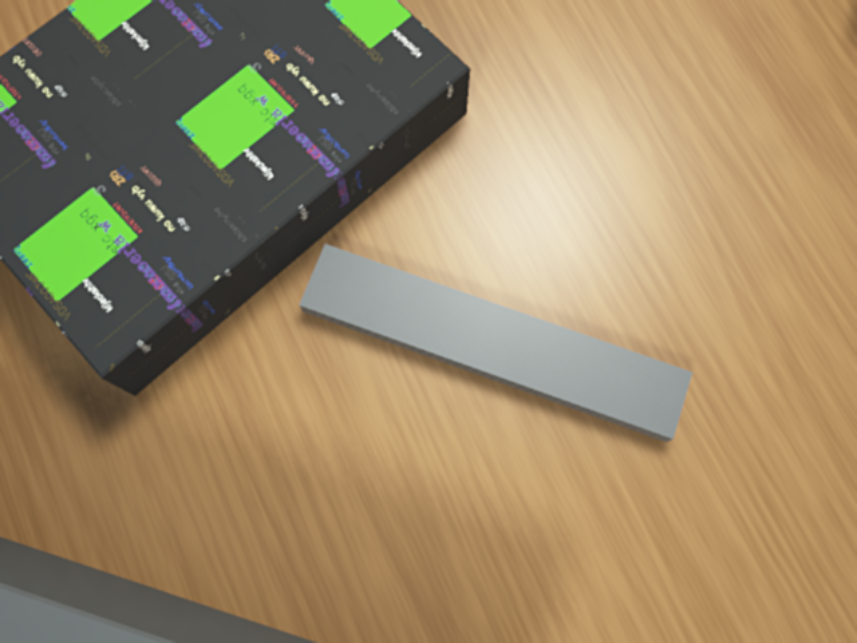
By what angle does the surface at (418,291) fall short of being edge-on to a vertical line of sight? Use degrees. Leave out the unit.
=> 90
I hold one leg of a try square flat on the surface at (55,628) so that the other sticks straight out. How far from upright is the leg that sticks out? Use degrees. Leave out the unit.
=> 0
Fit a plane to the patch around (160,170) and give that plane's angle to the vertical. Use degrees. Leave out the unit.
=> 90
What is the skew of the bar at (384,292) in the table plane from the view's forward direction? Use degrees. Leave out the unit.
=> 69
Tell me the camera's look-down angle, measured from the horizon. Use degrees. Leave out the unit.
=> 75
